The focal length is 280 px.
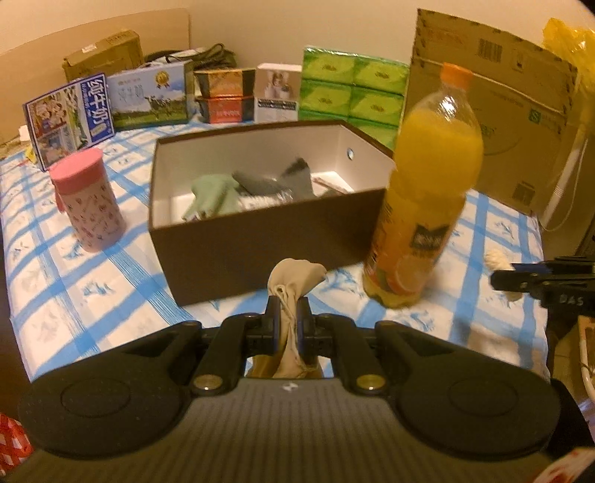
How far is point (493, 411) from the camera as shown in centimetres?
3.9

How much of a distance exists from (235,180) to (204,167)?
8.1cm

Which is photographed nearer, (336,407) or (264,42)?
(336,407)

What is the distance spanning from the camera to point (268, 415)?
1.93 inches

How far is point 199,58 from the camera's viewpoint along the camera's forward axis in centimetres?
124.5

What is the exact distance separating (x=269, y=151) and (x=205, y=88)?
437mm

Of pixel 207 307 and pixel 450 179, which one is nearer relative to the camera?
pixel 450 179

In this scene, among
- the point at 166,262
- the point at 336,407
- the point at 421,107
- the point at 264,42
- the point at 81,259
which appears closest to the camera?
the point at 336,407

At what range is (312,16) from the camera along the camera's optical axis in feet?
3.315

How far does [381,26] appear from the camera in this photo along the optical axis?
2.899ft

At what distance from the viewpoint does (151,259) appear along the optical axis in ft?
1.148

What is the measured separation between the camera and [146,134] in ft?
2.392

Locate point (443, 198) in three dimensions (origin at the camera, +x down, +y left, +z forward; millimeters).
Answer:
(-33, -138, 222)

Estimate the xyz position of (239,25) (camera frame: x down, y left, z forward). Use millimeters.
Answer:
(-1200, 290, 1233)

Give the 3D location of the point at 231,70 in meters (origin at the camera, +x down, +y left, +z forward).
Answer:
(-0.482, 0.172, 0.696)

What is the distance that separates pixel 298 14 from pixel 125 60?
0.908 meters

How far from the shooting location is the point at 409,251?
0.263m

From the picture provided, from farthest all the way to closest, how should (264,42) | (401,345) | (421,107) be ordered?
(264,42)
(421,107)
(401,345)

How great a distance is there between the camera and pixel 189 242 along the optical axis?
24.4 centimetres

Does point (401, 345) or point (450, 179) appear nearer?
point (401, 345)

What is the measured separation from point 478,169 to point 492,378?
0.226m

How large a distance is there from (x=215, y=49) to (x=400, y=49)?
3.346 ft

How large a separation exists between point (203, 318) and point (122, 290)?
12.1cm
